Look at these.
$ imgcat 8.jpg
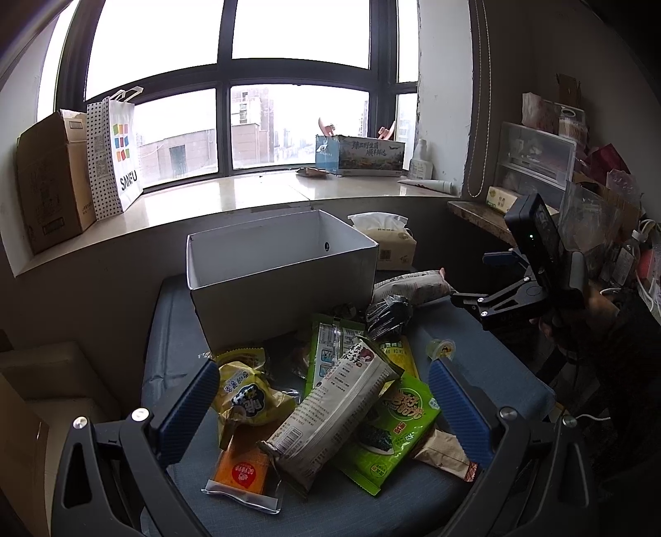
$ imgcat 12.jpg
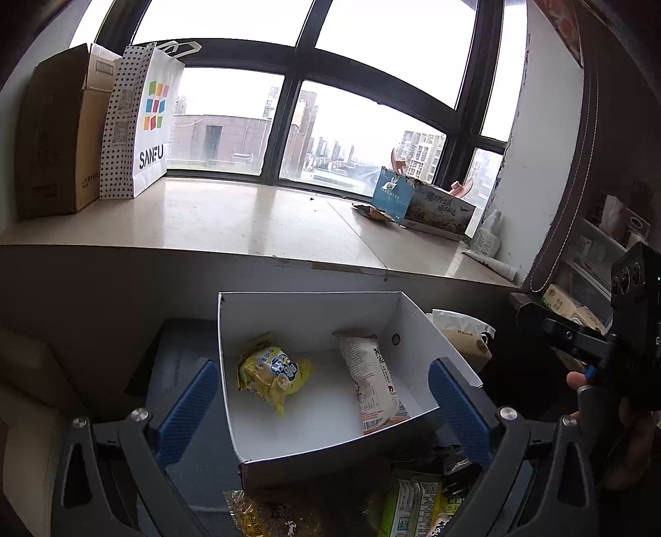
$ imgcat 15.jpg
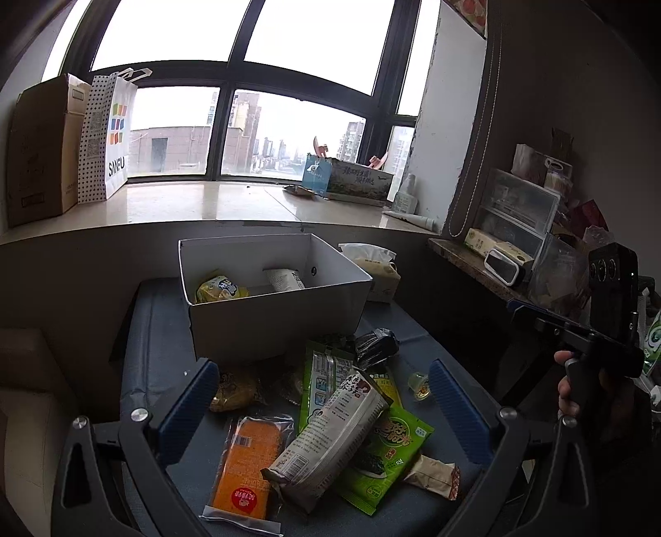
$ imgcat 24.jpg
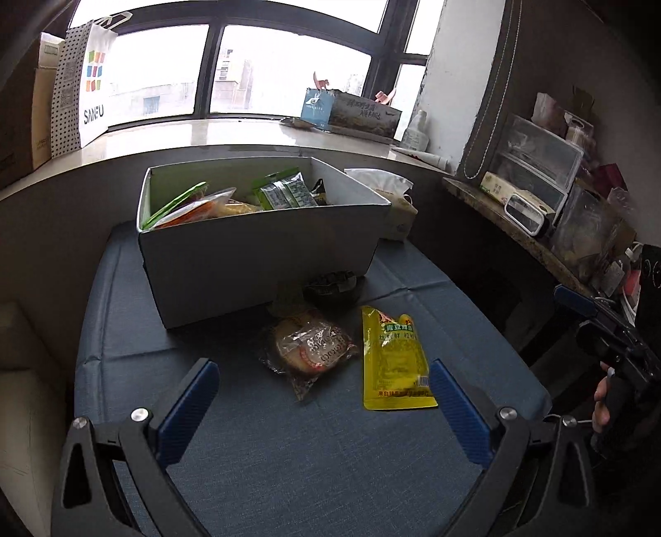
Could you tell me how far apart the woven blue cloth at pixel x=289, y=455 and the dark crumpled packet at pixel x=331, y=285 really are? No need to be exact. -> about 19 centimeters
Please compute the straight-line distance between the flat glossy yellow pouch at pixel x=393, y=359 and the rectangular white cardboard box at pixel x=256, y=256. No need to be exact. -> about 18 centimeters
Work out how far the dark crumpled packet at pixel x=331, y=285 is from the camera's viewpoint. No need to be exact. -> about 30 centimeters
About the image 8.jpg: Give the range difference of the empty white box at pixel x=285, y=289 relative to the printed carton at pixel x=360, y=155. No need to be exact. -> about -51 centimeters
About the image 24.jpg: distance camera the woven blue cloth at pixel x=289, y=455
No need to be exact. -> about 18 centimeters
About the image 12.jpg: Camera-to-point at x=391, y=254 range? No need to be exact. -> about 52 centimeters
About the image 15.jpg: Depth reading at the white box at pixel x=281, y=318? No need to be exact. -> about 35 centimeters
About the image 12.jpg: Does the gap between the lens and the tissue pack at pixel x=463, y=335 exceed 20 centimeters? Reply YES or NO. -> YES
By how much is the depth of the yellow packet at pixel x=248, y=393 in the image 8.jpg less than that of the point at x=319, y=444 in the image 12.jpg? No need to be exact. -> 4 centimeters
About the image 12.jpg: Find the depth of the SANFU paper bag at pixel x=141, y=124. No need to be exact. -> about 39 centimeters
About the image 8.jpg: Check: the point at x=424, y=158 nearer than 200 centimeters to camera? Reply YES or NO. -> YES
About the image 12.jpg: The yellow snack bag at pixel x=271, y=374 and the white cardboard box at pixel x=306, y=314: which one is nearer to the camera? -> the yellow snack bag
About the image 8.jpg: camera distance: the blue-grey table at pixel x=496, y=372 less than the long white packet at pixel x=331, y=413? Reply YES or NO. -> NO
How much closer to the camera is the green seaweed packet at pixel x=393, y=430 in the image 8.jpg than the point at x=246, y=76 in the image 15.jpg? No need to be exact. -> 47 centimeters
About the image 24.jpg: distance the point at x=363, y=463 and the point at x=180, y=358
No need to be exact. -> about 20 centimeters
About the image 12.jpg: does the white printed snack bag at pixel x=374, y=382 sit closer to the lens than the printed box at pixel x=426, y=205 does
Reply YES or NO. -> YES
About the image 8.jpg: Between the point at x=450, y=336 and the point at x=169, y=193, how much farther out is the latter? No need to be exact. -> about 35 centimeters
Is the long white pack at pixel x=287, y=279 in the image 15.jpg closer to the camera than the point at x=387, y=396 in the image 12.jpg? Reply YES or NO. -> NO
